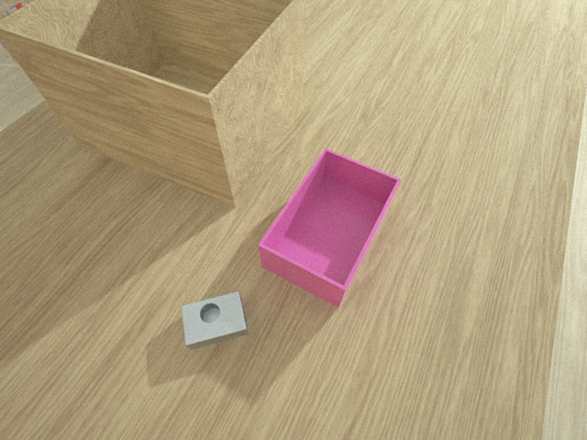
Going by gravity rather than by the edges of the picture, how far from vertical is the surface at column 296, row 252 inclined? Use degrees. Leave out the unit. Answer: 90
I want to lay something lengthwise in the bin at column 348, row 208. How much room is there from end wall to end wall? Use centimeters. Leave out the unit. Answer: 17.1
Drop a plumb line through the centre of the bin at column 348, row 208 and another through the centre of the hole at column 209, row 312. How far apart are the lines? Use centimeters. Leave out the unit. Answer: 19.2
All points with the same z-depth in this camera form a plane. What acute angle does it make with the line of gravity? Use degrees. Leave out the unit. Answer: 58
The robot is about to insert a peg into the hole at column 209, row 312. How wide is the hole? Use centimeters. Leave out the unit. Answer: 2.4
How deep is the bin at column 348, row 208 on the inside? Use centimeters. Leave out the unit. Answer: 5.9
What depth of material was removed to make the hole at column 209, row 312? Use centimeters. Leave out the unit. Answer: 1.9
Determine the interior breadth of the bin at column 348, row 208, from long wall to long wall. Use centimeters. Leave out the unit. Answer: 10.6
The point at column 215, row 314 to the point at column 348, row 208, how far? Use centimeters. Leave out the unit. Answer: 23.7
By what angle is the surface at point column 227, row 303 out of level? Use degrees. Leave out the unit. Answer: 0
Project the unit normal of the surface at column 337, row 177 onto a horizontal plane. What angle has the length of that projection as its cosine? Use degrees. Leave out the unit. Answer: 1
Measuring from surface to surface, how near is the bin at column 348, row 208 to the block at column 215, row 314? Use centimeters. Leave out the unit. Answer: 4.8
